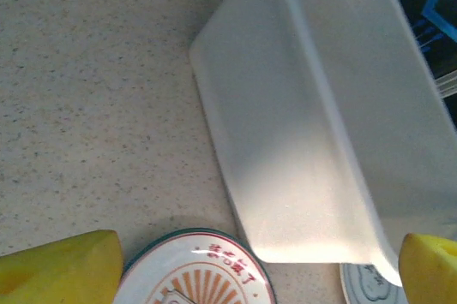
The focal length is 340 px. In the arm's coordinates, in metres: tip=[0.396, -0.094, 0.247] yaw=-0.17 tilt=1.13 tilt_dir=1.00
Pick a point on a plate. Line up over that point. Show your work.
Plate: at (195, 283)
Where the gripper would land: (67, 288)
Offset right in the image ≈ 0.105 m
Offset up in the image ≈ 0.011 m
Image right, in the arm's axes = (cos(yaw), sin(yaw)) = (cos(-0.17), sin(-0.17)) = (0.986, -0.169)
Image up, in the arm's axes = (-sin(yaw), cos(yaw)) = (0.169, 0.986)
Move = offset right * image right + offset up * image up = 0.105 * (0.986, -0.169) + 0.011 * (0.169, 0.986) = (0.105, -0.007) m
New position = tip + move = (0.396, -0.094) + (0.105, -0.007) = (0.501, -0.101) m
Distance to move = sqrt(0.105^2 + (-0.007)^2) = 0.105 m
Lined up before moving (within 0.02 m)? 0.105 >= 0.02, so no
